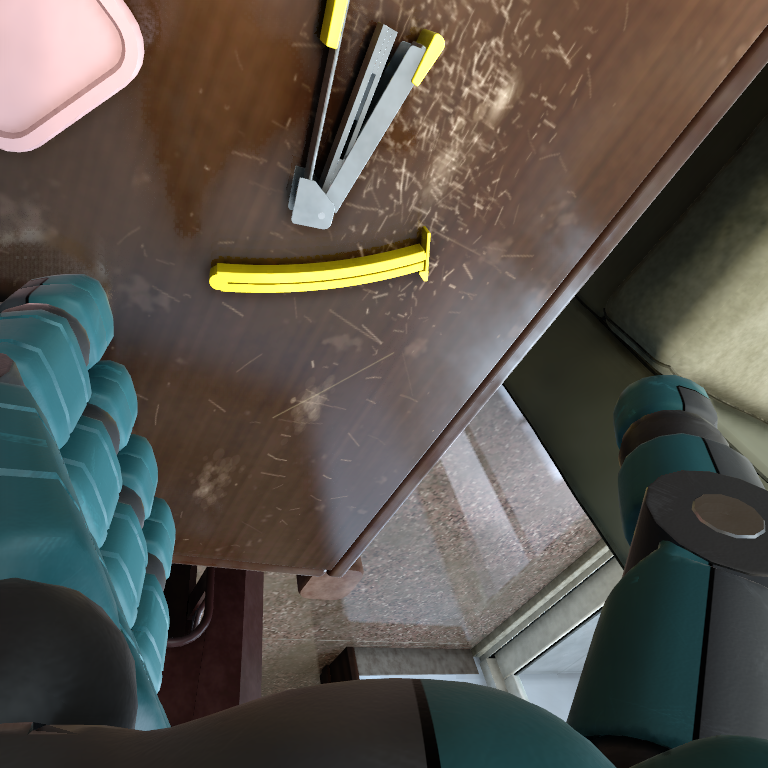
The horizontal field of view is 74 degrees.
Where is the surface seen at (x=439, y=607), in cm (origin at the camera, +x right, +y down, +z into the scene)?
(17.1, 68.9, 156.3)

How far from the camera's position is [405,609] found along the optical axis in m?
1.518

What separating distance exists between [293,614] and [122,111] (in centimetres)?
138.3

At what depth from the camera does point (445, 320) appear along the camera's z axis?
0.345 metres

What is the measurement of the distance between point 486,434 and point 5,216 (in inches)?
37.68

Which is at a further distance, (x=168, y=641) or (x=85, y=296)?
(x=168, y=641)

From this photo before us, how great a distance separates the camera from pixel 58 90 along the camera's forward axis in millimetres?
185

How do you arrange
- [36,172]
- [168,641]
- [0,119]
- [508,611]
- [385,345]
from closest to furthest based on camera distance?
[0,119] < [36,172] < [385,345] < [168,641] < [508,611]

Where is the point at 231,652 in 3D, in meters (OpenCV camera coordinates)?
(-0.153, 0.270, 0.509)

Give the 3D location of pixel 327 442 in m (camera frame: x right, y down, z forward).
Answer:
(-0.044, 0.045, 0.393)

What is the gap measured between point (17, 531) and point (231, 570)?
572 millimetres

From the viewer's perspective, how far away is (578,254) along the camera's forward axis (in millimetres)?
336

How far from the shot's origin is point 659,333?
1.751 feet

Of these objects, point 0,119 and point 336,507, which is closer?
point 0,119

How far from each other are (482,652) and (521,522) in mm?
737

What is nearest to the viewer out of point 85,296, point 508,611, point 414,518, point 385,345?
point 85,296

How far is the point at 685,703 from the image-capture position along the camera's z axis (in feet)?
0.237

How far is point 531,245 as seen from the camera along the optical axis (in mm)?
324

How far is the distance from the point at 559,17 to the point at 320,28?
0.117 m

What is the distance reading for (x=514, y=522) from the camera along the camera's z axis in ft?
4.424

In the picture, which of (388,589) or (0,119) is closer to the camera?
(0,119)

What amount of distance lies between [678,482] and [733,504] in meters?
0.011

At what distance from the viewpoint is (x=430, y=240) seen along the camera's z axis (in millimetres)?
305
